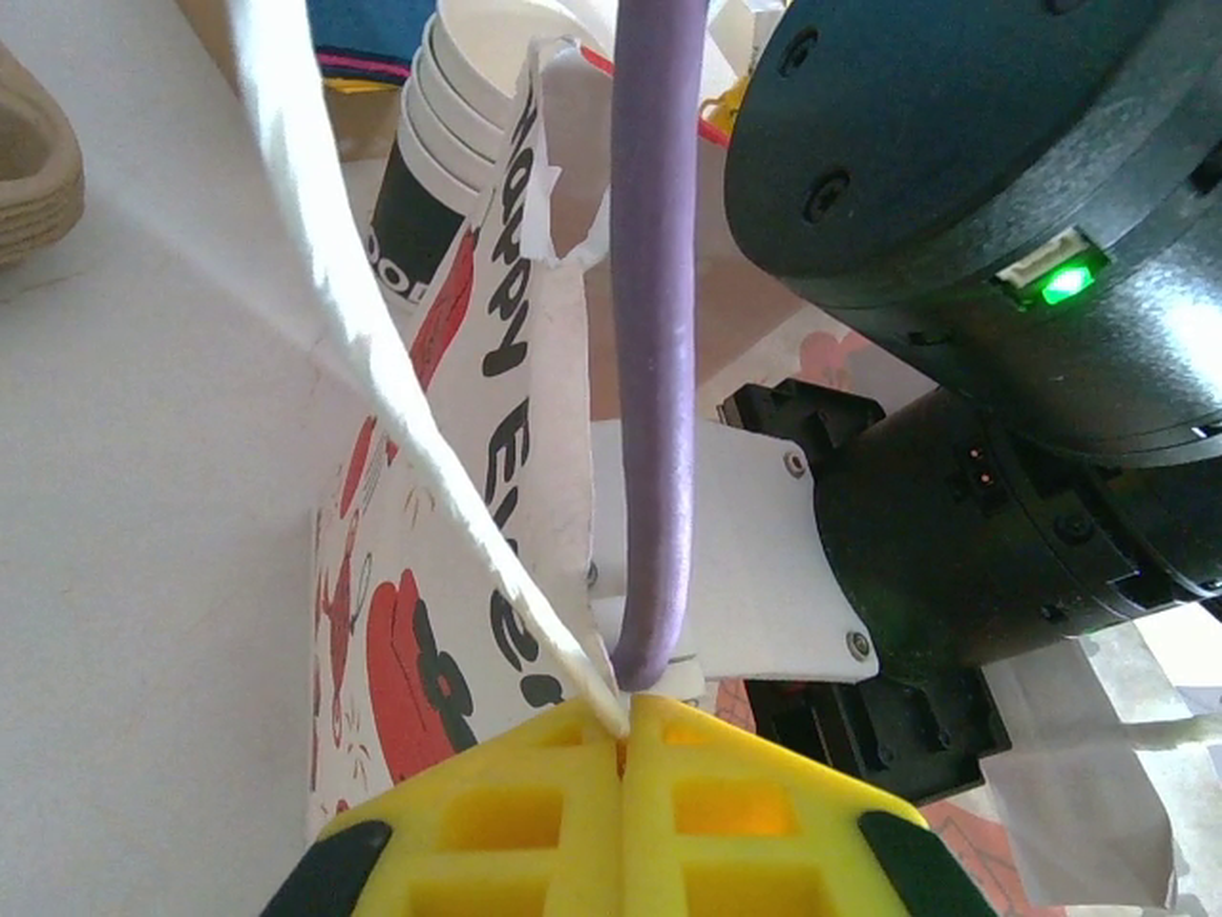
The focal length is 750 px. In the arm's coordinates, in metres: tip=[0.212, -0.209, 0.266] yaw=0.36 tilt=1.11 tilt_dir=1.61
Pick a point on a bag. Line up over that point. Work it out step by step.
Bag: pixel (430, 612)
Going straight down, the gripper lands at: (262, 870)
Offset right in the image ≈ -0.008 m, after correcting for the viewing angle (in raw pixels, the point is right of the landing spot)
Offset up in the image ≈ 0.035 m
Image right, in the arm's axes = (cos(yaw), sin(yaw)) = (cos(0.36), sin(0.36)) = (0.936, 0.352)
Image up, in the arm's axes = (-sin(yaw), cos(yaw)) = (-0.352, 0.936)
Move = offset right · image right + offset up · image up = -0.008 · (0.936, 0.352) + 0.035 · (-0.352, 0.936) = (-0.020, 0.030) m
Goal = tip + move = (0.212, -0.209) + (-0.020, 0.030) = (0.192, -0.179) m
Length of the move = √((-0.020)² + 0.030²) = 0.036 m
Already lined up (within 0.02 m)? 0.036 ≥ 0.02, so no
